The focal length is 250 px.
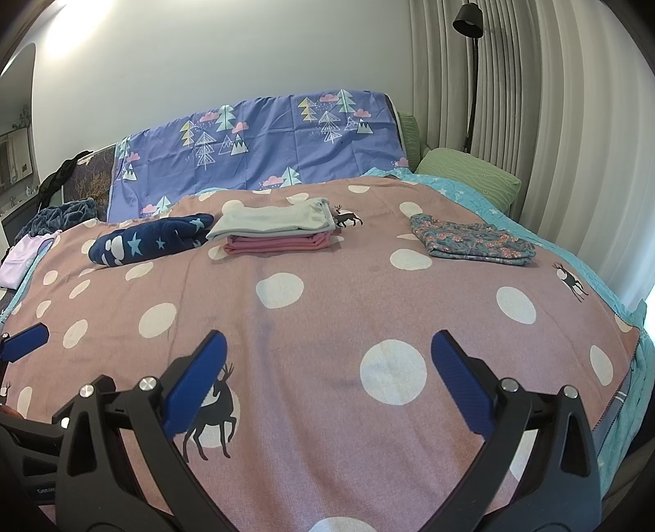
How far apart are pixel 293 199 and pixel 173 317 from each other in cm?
52.8

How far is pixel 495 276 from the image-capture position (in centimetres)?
32.5

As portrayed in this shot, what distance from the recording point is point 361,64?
1.146m

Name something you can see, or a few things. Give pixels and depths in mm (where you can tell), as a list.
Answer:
- floor lamp (468,22)
- navy star-print garment (152,242): 474 mm
- green pillow (467,176): 835 mm
- pink dotted bedspread (328,303): 315 mm

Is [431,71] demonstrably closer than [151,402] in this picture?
No

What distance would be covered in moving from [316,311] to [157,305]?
0.261 m

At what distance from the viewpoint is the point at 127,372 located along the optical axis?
0.723 feet

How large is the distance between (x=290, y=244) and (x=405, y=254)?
0.195 metres

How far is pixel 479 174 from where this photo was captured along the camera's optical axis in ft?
2.594

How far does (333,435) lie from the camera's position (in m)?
0.182

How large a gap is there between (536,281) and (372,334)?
0.991 feet

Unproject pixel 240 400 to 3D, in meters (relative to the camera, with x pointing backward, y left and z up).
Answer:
(-0.211, 0.089, -0.140)

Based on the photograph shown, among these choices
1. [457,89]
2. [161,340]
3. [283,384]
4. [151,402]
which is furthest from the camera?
[457,89]

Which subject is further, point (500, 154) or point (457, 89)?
point (457, 89)

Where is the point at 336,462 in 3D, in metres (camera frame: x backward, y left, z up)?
(-0.159, -0.006, -0.169)

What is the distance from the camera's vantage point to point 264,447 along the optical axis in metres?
0.166

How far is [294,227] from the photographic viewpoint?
1.412ft

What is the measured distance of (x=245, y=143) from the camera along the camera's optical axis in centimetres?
102.3
